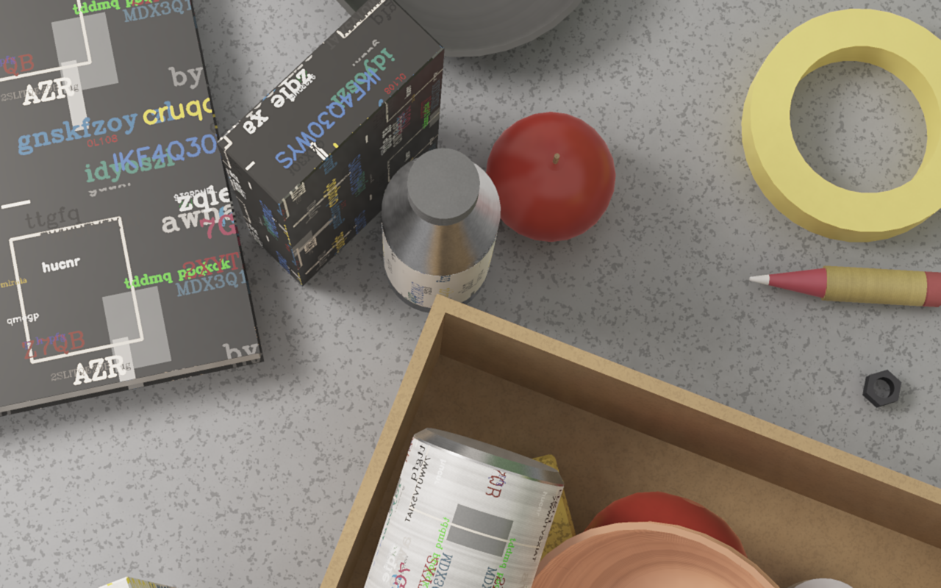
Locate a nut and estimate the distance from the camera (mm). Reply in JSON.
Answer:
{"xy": [892, 384], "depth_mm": 896}

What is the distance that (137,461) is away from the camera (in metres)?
0.881

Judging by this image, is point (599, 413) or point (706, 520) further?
point (599, 413)

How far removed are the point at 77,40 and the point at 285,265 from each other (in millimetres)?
150

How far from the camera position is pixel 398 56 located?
743 millimetres

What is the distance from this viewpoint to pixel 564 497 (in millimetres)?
859

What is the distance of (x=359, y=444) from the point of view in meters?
0.887

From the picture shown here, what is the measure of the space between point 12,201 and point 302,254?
14.9cm

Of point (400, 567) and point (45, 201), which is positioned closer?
point (400, 567)

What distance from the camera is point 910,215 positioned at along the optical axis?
894mm

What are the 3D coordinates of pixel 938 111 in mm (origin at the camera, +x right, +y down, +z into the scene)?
(234, -91, 907)

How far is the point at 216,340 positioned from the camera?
2.837 feet

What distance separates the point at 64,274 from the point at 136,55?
114 mm

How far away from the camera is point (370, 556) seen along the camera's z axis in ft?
2.867

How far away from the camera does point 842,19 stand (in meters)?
0.912

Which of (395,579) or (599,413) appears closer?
(395,579)

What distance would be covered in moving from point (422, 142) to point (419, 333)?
3.90 inches

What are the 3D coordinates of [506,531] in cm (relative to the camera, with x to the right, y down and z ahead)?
(1.4, 9.5, 72.9)
